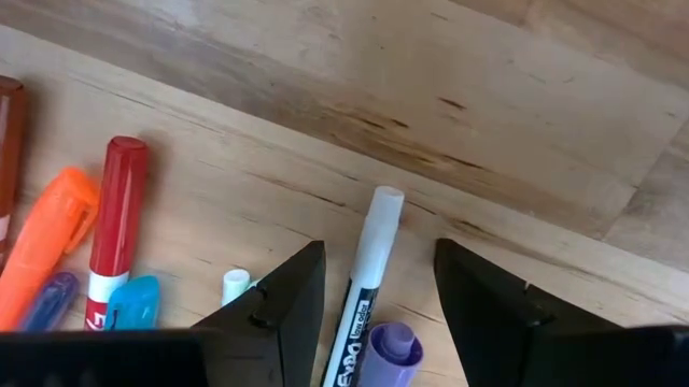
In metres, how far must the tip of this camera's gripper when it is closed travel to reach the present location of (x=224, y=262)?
0.05

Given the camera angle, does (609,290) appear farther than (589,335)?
Yes

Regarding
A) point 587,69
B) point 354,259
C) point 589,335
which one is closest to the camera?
point 589,335

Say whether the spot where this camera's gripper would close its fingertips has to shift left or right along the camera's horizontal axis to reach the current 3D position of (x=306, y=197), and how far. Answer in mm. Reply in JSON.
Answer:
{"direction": "left", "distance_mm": 22}

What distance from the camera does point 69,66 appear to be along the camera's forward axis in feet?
0.31

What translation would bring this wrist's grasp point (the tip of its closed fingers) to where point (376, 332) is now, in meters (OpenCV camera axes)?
(-0.001, 0.025, 0.000)

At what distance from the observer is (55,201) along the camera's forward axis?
0.10m

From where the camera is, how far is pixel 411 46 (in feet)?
0.28

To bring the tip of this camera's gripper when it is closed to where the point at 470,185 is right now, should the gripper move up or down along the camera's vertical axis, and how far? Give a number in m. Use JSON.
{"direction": "up", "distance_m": 0.021}

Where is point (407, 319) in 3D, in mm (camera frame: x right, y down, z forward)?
(19, 40, 111)

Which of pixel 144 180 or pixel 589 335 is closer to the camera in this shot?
pixel 589 335

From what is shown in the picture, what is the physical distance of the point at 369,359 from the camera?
108mm

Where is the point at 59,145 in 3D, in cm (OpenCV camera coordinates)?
(-8.4, -1.5, 10.1)

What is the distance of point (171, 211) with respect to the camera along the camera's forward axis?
10.6 centimetres

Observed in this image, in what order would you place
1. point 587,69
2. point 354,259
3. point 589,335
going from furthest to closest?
point 354,259 → point 587,69 → point 589,335

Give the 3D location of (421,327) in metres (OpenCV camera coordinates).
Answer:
(0.024, 0.042, 0.112)

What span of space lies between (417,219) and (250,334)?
0.06 m

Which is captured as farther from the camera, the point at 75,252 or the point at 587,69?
the point at 75,252

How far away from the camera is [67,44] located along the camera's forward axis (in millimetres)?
92

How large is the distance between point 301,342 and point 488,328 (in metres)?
0.04

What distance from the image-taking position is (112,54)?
0.09 meters

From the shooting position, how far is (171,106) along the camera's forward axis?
9.5 cm

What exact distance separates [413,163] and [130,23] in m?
0.08

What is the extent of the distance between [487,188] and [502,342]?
40mm

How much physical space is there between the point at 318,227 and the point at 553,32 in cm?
7.7

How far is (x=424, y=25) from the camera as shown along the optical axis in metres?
0.08

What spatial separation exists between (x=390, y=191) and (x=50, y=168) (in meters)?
0.10
